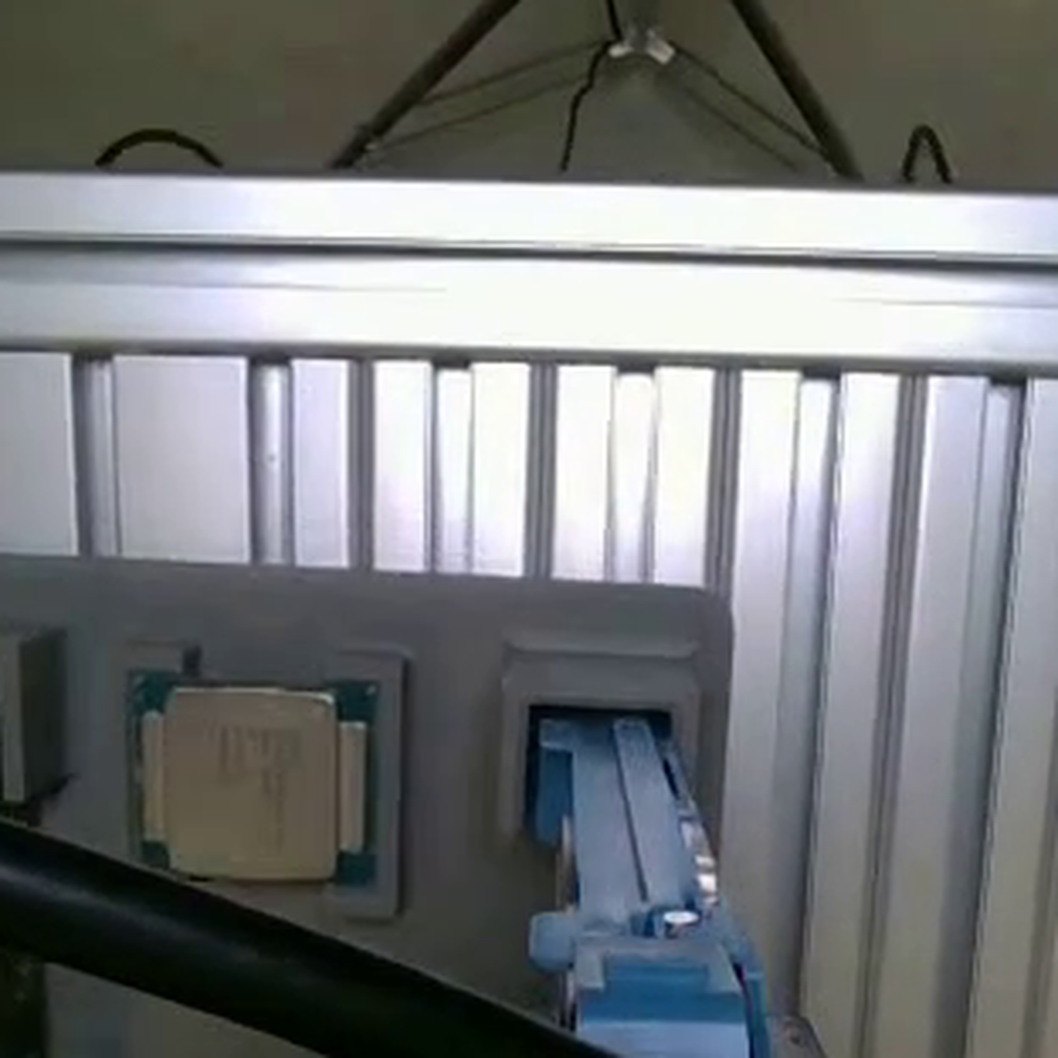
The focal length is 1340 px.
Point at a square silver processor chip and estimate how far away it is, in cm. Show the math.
Position in the image: (235, 757)
Edges: (144, 783), (337, 783)
Apparent size = 337 − 144 = 193 px
True size ≈ 4.2 cm
Depth = focal length × true size / apparent size = 1340 × 4.2 / 193 = 29.2 cm
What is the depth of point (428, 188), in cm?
28.4
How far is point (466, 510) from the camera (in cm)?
29.5
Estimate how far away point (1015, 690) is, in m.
0.30
